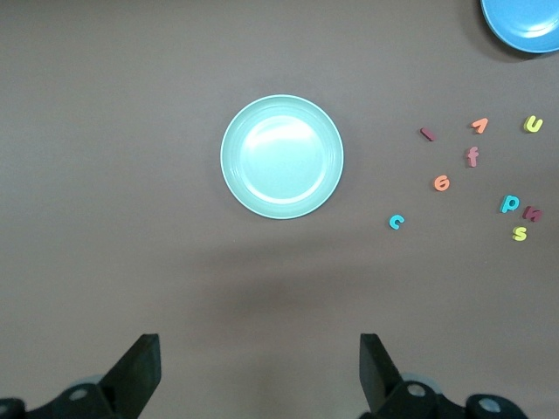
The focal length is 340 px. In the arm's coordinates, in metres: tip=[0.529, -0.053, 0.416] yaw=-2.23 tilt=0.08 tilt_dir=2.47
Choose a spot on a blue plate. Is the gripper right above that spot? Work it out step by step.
Blue plate: at (282, 150)
Spot straight below the gripper: (276, 209)
Error right in the image: about 0.012 m
Error up in the image: about 0.097 m
Image right, in the arm's axes = (cos(yaw), sin(yaw)) = (cos(-2.23), sin(-2.23)) = (-0.612, -0.790)
Image up, in the arm's axes = (-sin(yaw), cos(yaw)) = (0.790, -0.612)
Move = error right * image right + error up * image up = 0.012 * (-0.612, -0.790) + 0.097 * (0.790, -0.612) = (0.069, -0.069) m
New position = tip + move = (0.529, -0.053) + (0.069, -0.069) = (0.598, -0.122) m
Length of the move = sqrt(0.069^2 + (-0.069)^2) = 0.098 m
Lined up (within 0.02 m)? 0.098 >= 0.02, so no
